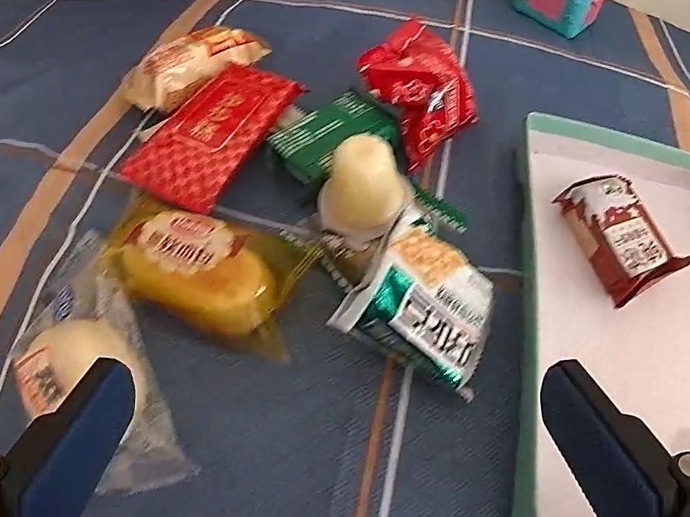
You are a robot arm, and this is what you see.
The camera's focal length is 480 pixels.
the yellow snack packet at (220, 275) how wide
0.049 m
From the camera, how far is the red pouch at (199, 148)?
0.258 m
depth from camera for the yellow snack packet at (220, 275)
0.199 m
